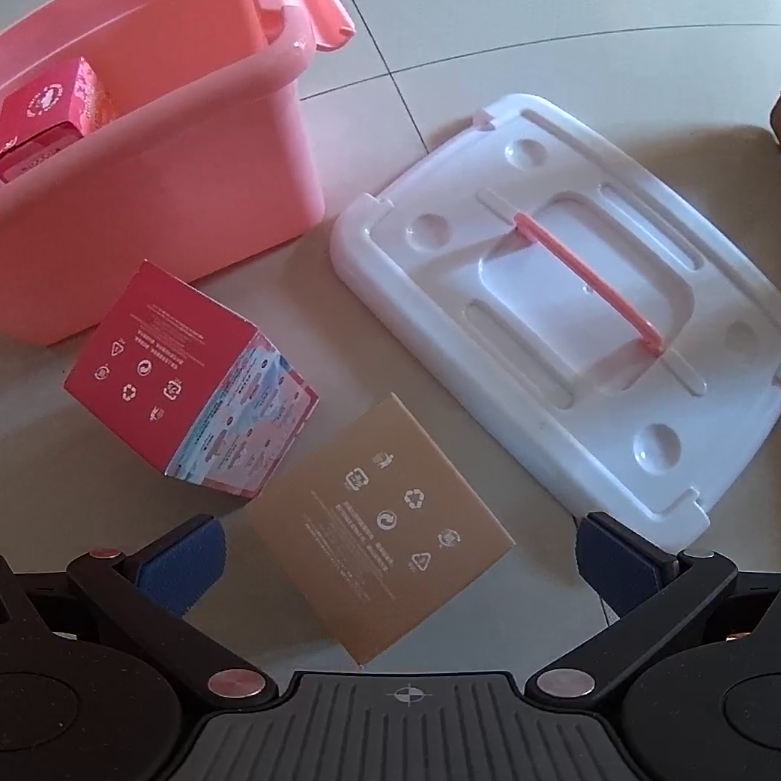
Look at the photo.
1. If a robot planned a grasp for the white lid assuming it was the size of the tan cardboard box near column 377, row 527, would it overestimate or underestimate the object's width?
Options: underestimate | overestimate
underestimate
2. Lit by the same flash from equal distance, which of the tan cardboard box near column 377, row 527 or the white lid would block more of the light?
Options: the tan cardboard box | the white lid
the white lid
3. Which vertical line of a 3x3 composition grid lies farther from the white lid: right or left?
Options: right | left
left
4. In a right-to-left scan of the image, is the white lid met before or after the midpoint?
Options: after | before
before
